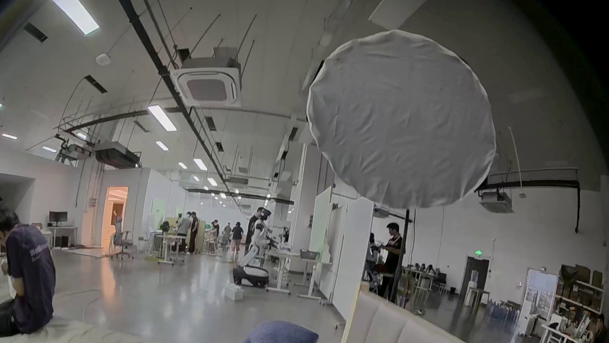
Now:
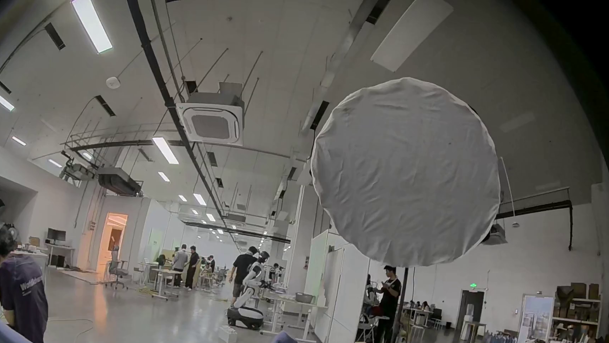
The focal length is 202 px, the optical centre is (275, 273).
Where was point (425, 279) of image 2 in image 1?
[430, 242]
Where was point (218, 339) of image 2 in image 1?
[224, 298]
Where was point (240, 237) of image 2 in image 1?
[244, 200]
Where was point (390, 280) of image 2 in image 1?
[393, 239]
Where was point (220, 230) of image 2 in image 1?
[222, 195]
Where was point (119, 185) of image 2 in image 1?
[118, 158]
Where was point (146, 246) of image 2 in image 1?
[149, 215]
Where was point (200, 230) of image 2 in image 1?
[202, 196]
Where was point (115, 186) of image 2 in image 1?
[113, 160]
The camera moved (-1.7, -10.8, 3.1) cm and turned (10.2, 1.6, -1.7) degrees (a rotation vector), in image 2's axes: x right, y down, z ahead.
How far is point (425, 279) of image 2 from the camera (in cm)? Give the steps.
In image 1: (430, 242)
Lens distortion: too large to triangulate
Depth by eye ≈ 653.8 cm
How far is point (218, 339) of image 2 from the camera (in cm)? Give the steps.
In image 1: (224, 298)
Lens distortion: small
With the camera's turn undone = (224, 298) rotated by (-10.2, -1.6, 1.7) degrees = (215, 334)
Disparity in y = 334 - 339 = -5 px, too small to triangulate
Depth by eye ≈ 286.0 cm
